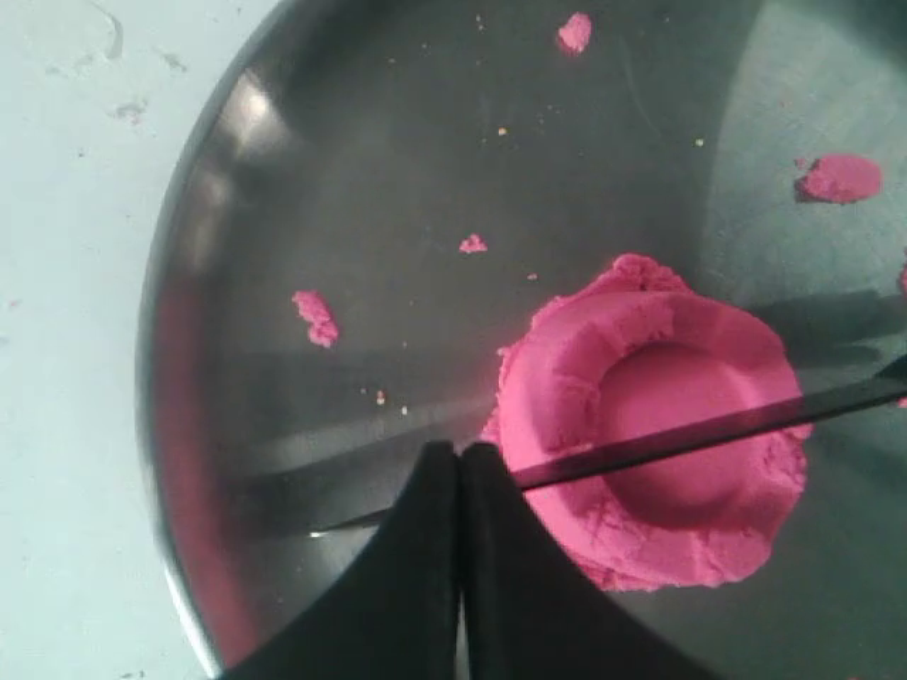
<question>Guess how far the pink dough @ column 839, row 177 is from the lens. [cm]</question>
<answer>19 cm</answer>
